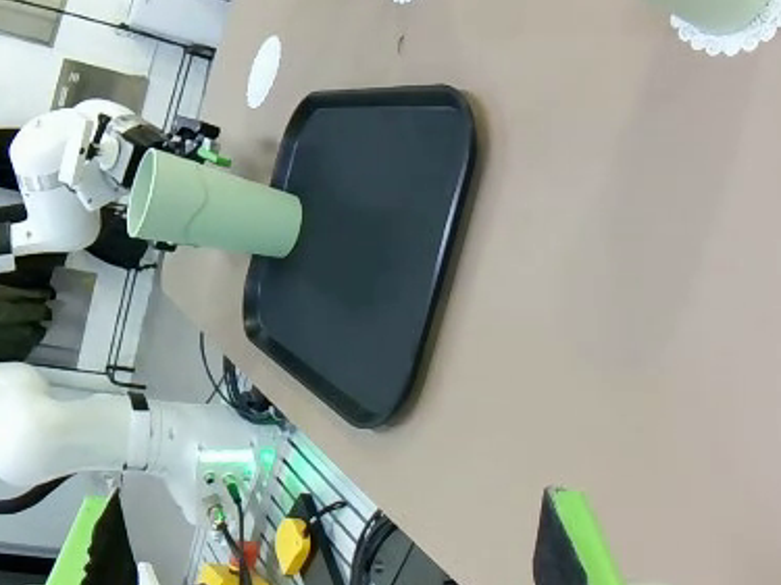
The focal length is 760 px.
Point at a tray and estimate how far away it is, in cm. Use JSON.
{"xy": [378, 161], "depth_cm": 63.0}
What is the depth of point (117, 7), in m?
4.091
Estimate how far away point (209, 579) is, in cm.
98.1
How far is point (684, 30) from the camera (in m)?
0.358
